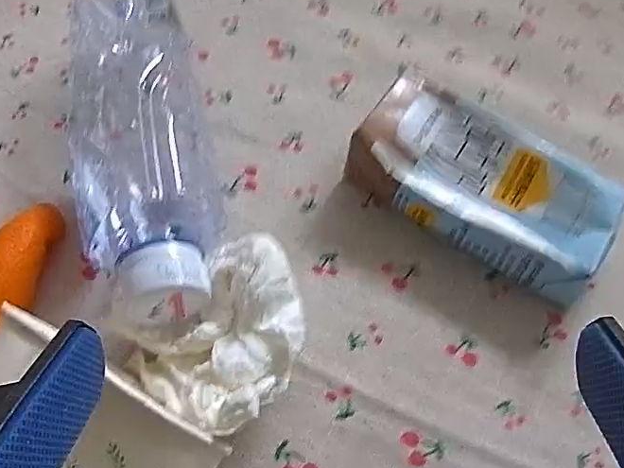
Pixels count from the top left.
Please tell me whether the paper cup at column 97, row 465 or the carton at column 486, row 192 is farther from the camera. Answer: the carton
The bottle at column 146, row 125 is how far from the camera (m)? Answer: approx. 0.216 m
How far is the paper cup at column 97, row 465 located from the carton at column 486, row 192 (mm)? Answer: approx. 188 mm
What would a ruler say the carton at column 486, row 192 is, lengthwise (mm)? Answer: approx. 118 mm
